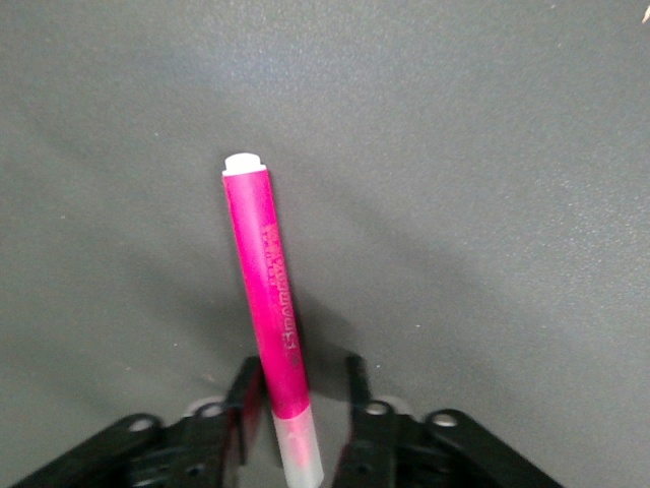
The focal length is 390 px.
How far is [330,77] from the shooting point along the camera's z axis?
13.4 cm

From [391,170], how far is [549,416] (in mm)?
117

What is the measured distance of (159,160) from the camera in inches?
5.60

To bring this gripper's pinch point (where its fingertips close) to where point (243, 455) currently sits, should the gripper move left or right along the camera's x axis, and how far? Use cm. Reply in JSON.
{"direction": "left", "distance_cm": 1.8}

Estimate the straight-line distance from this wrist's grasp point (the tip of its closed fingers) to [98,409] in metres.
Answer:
0.087

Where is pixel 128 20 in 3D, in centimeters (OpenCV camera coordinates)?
(-6.8, -7.7, 13.3)

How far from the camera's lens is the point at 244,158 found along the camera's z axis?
136 millimetres

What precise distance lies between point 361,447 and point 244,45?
0.421 feet

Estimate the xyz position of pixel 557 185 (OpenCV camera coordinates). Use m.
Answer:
(0.081, -0.022, 0.138)

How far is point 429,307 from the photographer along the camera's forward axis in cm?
14.9

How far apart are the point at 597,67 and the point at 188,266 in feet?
0.522

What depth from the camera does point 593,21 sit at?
0.417 feet

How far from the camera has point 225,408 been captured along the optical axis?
0.122 m

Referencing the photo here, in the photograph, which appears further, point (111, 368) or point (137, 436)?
point (111, 368)

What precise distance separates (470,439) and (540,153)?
0.319 feet

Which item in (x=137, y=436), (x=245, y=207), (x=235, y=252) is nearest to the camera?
(x=137, y=436)

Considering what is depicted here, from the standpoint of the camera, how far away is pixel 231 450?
110mm

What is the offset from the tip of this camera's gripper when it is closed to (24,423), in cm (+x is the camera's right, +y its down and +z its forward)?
(-12.0, 1.3, 0.3)

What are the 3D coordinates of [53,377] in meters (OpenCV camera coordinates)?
(-0.114, 0.054, 0.162)

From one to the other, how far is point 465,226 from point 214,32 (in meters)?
0.110

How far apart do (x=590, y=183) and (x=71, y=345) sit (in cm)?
20.8

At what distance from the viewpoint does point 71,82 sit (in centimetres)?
13.8

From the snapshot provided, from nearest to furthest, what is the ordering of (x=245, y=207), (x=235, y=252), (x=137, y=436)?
1. (x=137, y=436)
2. (x=245, y=207)
3. (x=235, y=252)

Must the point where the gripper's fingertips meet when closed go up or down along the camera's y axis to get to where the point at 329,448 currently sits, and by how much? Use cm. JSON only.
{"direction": "down", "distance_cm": 2.1}

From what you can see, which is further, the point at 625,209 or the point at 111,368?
the point at 111,368

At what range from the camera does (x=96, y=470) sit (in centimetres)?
9.4
